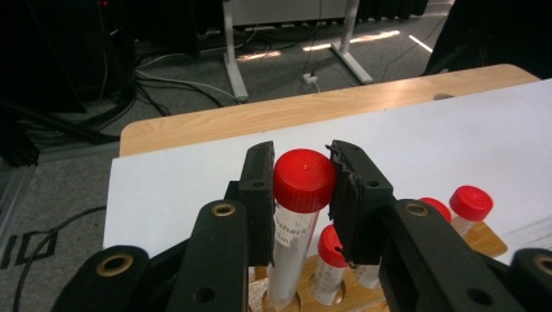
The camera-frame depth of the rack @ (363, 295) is 6.8 in.
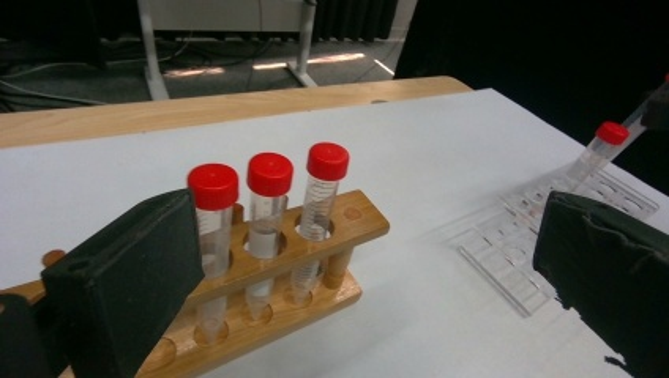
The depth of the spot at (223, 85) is 66.8 in.
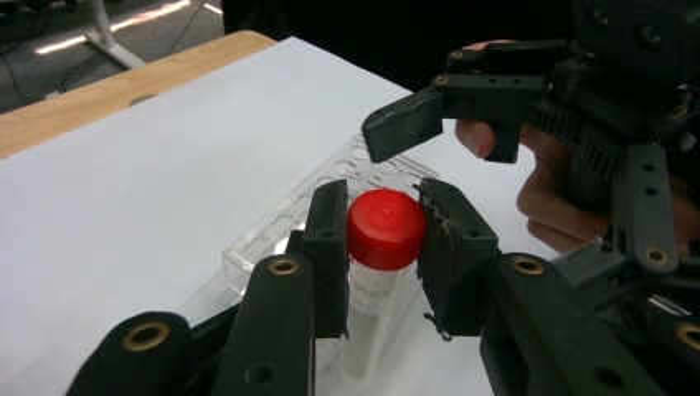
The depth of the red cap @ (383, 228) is 3.3 in.
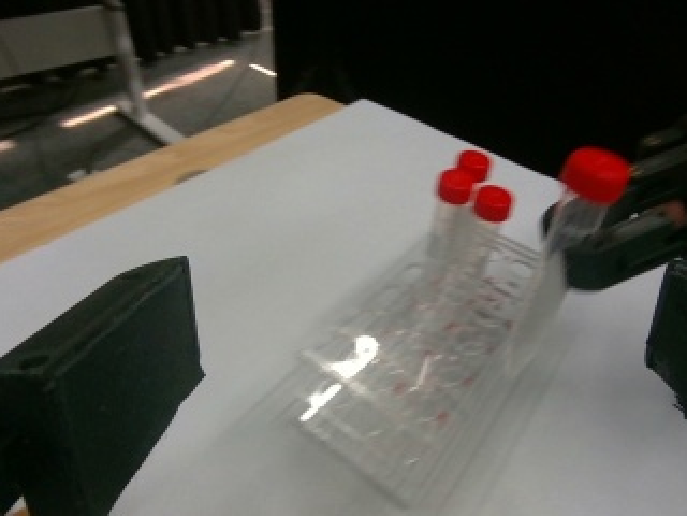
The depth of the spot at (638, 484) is 10.1 in.
